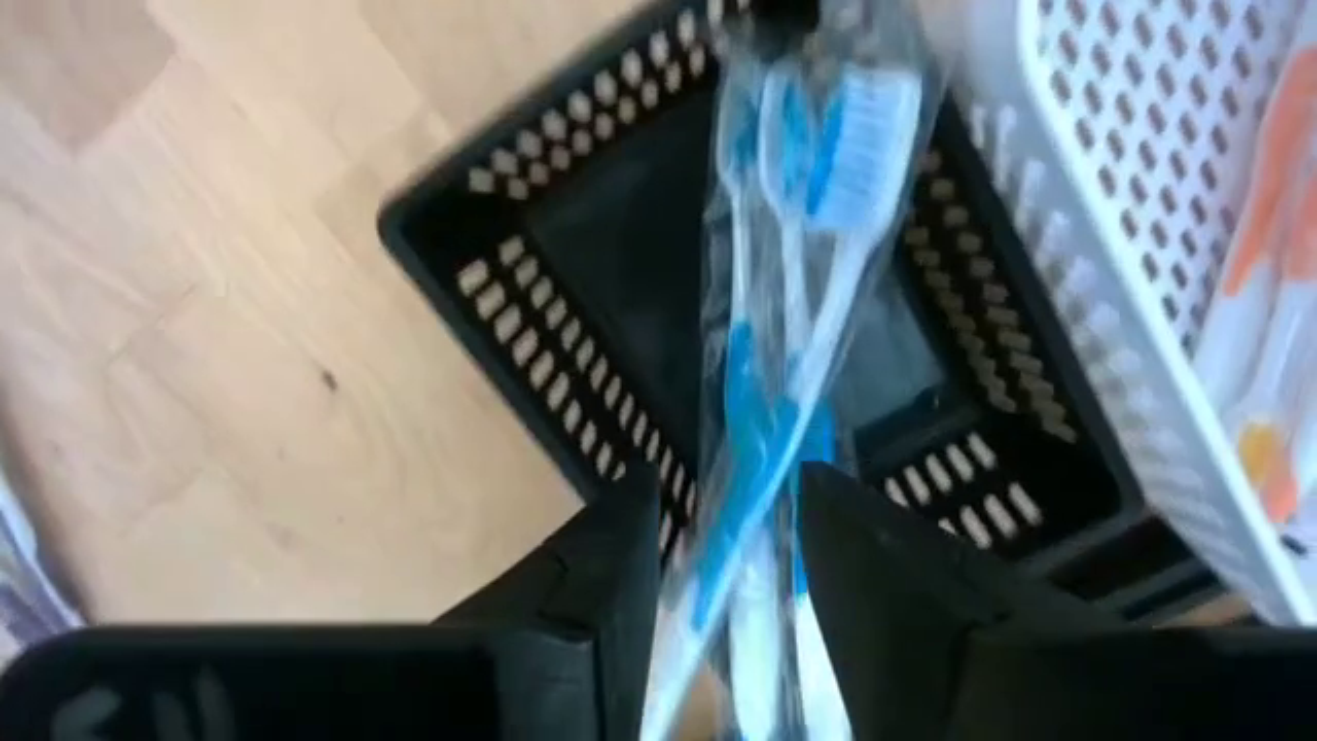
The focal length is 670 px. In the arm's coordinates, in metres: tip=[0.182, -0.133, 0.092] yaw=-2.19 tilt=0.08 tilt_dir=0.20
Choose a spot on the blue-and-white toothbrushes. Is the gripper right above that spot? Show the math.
Blue-and-white toothbrushes: pixel (766, 353)
Going straight down, the gripper lands at: (716, 364)
Error right in the image ≈ 0.011 m
Error up in the image ≈ 0.007 m
Image right, in the arm's axes = (cos(yaw), sin(yaw)) = (cos(-2.19), sin(-2.19)) = (-0.580, -0.814)
Image up, in the arm's axes = (-sin(yaw), cos(yaw)) = (0.814, -0.580)
Move = error right × image right + error up × image up = 0.011 × (-0.580, -0.814) + 0.007 × (0.814, -0.580) = (-0.001, -0.013) m
Target = tip + move = (0.182, -0.133) + (-0.001, -0.013) = (0.181, -0.146) m
Length of the move = √((-0.001)² + (-0.013)²) = 0.013 m
Lined up (within 0.02 m)? 0.013 < 0.02, so yes
